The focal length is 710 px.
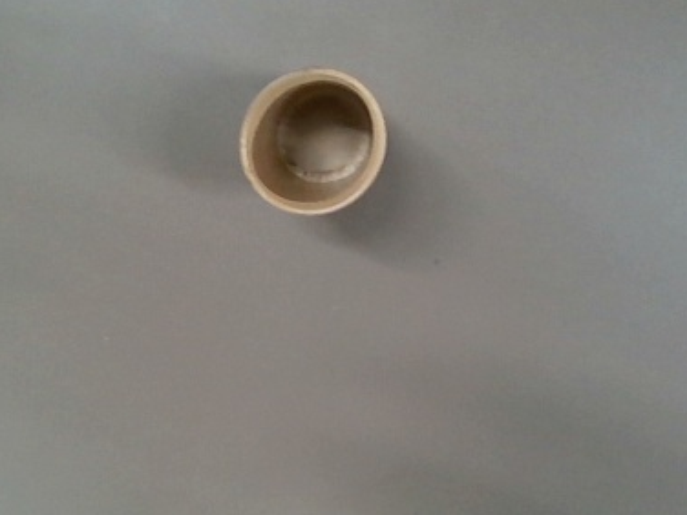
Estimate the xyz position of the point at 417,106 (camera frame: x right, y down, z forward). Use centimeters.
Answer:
(5.2, -10.7, 52.0)

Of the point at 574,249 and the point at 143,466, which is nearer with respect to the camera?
the point at 574,249

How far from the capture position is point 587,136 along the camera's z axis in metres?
0.523

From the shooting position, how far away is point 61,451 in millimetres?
581

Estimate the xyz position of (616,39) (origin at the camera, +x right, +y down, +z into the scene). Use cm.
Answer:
(18.6, -14.9, 51.0)

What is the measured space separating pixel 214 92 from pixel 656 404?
416mm

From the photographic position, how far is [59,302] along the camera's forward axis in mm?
554

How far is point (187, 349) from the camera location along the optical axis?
56.1 cm

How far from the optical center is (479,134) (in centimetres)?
52.4

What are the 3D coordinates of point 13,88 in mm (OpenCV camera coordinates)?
(-247, -126, 521)

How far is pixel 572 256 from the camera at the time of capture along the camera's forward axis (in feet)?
1.774

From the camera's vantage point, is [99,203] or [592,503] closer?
[99,203]

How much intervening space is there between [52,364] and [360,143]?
308mm

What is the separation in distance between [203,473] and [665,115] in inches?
17.71

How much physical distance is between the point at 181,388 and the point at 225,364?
0.141 ft

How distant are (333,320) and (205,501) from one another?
198mm

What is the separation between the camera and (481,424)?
56.9 cm

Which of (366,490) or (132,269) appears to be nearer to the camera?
(132,269)

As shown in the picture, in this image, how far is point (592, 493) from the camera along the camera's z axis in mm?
580

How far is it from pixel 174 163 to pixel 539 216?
0.274 meters

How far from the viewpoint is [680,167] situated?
0.527 m
